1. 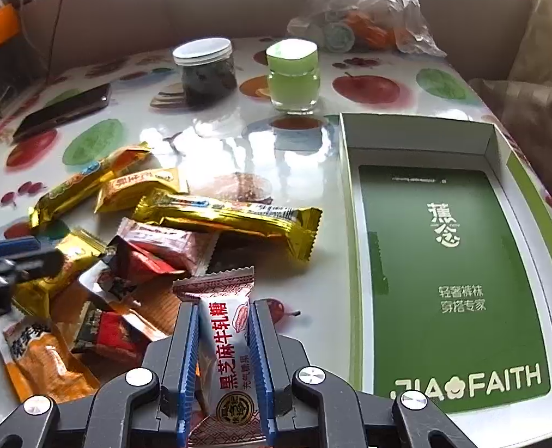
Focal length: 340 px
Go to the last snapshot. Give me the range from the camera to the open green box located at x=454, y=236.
8.3 inches

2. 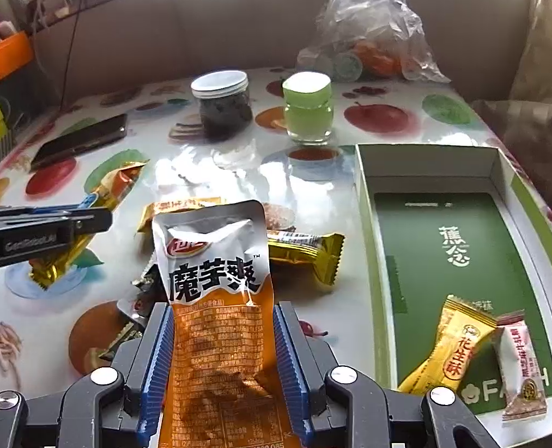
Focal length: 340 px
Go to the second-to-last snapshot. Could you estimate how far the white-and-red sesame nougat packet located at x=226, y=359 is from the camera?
4.2 inches

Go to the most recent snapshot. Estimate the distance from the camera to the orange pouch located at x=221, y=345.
4.5 inches

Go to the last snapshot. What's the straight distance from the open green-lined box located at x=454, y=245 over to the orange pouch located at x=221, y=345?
7.8 inches

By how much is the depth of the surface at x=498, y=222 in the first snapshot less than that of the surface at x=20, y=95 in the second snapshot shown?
12.7 inches

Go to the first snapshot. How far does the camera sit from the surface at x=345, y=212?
9.3 inches

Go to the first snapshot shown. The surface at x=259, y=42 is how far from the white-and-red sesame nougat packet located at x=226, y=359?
20.8 inches

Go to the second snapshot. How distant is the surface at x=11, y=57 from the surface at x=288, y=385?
29.9 inches

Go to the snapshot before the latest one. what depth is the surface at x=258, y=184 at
10.2 inches

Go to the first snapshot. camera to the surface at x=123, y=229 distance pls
8.6 inches

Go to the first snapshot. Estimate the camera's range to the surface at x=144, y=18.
20.4 inches

